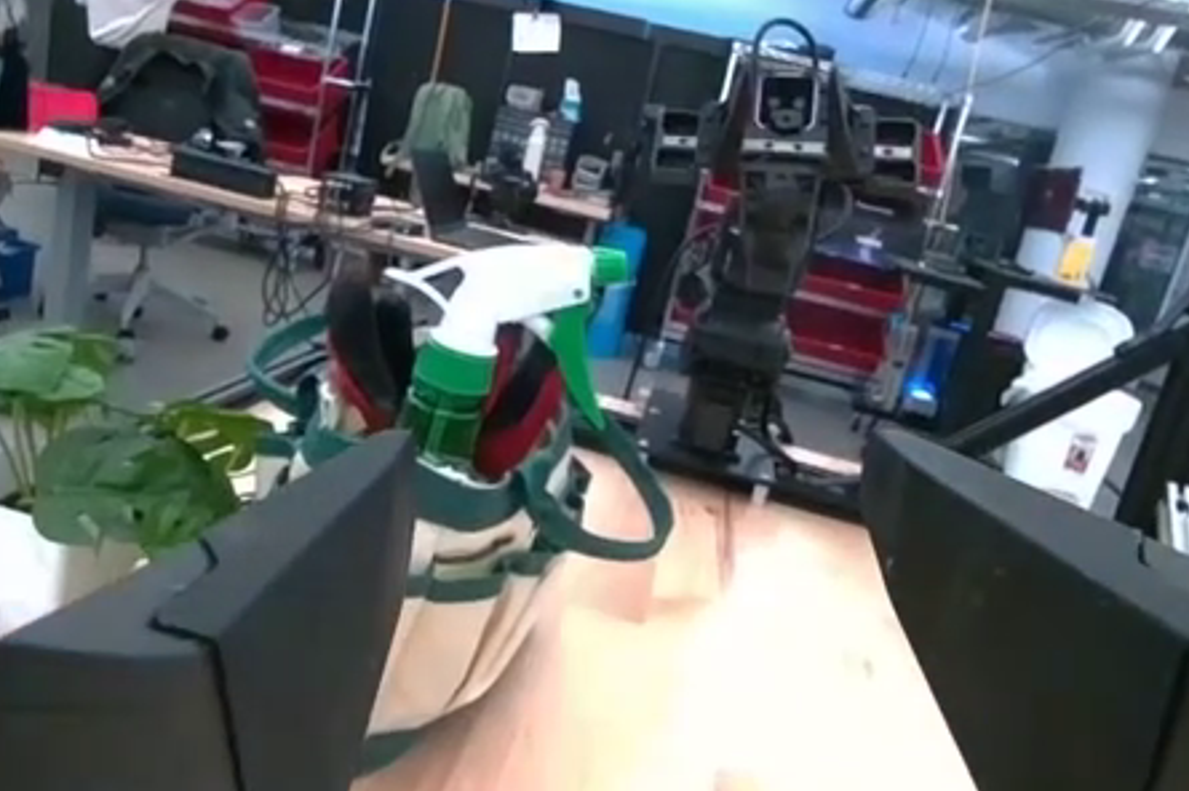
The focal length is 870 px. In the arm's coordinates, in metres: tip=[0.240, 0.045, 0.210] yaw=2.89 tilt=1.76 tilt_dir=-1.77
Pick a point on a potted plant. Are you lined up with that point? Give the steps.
Potted plant: pixel (81, 466)
Spot straight below the gripper: below the image
Error right in the image ≈ -0.178 m
Error up in the image ≈ 0.220 m
Image right, in the arm's axes = (cos(yaw), sin(yaw)) = (cos(2.89), sin(2.89)) = (-0.969, 0.249)
Image up, in the arm's axes = (-sin(yaw), cos(yaw)) = (-0.249, -0.969)
Move = error right × image right + error up × image up = -0.178 × (-0.969, 0.249) + 0.220 × (-0.249, -0.969) = (0.118, -0.258) m
Goal = tip + move = (0.240, 0.045) + (0.118, -0.258) = (0.358, -0.213) m
Distance to move = √(0.118² + (-0.258)²) = 0.284 m
Lined up (within 0.02 m)? 0.284 ≥ 0.02, so no
